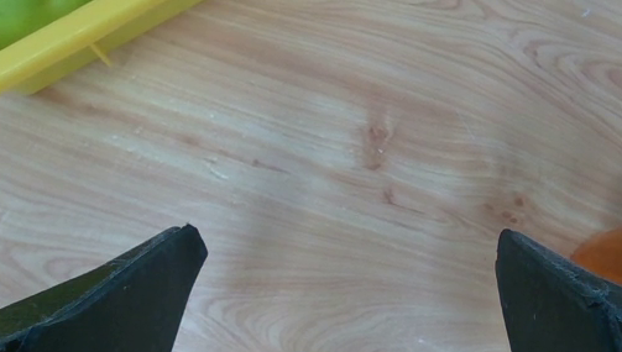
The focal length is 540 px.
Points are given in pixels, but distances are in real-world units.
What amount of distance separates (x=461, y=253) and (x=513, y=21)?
145 millimetres

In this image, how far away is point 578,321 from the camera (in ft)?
0.31

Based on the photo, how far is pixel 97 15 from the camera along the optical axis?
9.34 inches

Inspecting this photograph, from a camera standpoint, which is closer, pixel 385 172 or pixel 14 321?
pixel 14 321

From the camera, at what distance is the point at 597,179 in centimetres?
31.2

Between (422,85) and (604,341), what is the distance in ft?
0.79

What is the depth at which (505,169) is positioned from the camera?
308 millimetres

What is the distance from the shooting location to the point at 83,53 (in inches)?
10.82

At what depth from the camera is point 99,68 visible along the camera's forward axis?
11.70 inches

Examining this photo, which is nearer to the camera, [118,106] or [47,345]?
[47,345]

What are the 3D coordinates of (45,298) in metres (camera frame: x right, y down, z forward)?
(-0.046, 0.021, 0.096)

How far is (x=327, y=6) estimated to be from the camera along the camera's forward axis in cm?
31.1

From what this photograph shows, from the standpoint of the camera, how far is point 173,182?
0.963 feet

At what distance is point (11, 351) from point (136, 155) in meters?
0.23

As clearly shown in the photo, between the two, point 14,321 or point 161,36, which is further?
point 161,36

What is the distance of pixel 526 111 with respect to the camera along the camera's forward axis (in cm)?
31.3

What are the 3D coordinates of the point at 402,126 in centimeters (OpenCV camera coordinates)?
(5.3, -2.9, 30.6)

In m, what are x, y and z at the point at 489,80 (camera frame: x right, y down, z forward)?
(0.107, -0.057, 0.313)

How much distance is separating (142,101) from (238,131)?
53 millimetres

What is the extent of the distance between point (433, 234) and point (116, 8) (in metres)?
0.20

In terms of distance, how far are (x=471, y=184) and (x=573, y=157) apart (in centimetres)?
6.7
